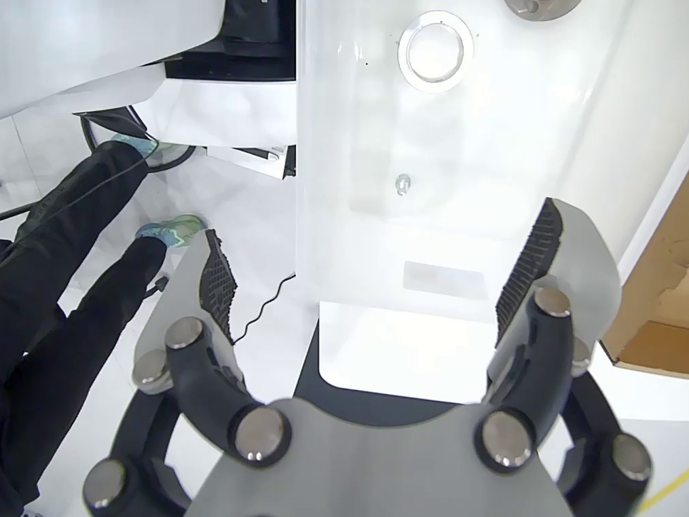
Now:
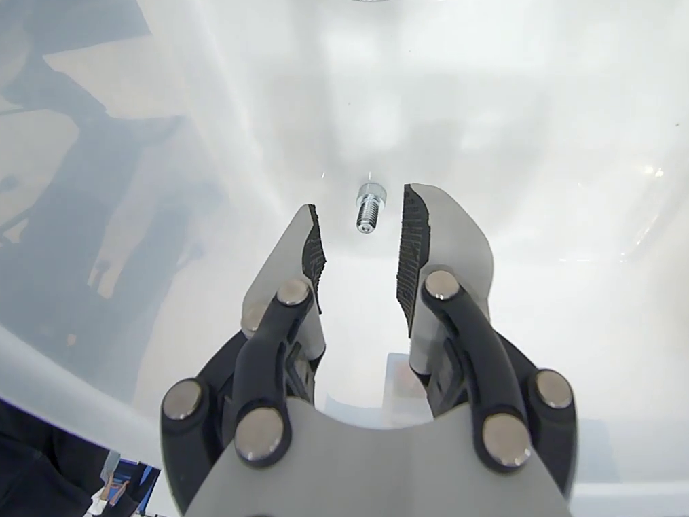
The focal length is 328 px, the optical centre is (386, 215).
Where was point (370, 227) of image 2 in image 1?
[404, 193]
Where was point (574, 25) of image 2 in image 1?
[502, 113]
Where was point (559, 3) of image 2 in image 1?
[497, 103]
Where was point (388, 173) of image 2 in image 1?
[414, 170]
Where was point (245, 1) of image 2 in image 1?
[373, 82]
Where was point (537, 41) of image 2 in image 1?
[488, 117]
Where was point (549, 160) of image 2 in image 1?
[492, 173]
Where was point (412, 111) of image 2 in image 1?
[432, 140]
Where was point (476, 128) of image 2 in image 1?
[460, 152]
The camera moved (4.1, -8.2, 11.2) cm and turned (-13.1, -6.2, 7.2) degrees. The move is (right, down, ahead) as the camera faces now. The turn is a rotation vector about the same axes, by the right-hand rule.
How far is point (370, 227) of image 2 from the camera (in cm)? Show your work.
Match in image 1: (404, 193)
Lens distortion: small
Without the rotation = (404, 193) rotated by (13.1, 6.2, -7.2) degrees = (434, 110)
Parallax in y = 110 - 227 = -117 px
Pixels from centre = 110 - 215 = -105 px
Depth = (focal length * move down - pixels from centre * move ahead) / parallax = (328 * (-8.2) - (-105) * 11.2) / (-117) = (-2689.6 - (-1176)) / (-117) = -1513.6 / (-117) = 12.9 cm
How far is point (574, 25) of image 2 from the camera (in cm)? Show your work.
Match in image 1: (502, 113)
Lens distortion: too large to triangulate
Estimated depth ≈ 9.2 cm
